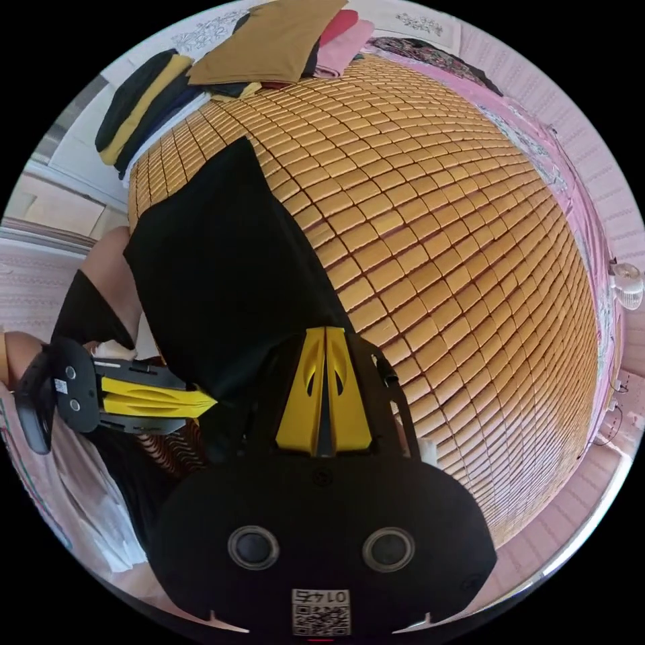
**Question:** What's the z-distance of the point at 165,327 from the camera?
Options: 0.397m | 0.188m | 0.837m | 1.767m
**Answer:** 0.188m

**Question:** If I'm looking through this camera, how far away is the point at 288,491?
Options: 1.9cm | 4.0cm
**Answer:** 4.0cm

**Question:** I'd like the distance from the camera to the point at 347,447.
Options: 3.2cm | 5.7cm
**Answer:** 5.7cm

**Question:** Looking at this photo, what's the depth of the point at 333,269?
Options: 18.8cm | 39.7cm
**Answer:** 18.8cm

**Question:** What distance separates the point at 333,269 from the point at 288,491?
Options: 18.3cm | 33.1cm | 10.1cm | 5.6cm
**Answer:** 18.3cm

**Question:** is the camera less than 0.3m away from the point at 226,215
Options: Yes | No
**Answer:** Yes

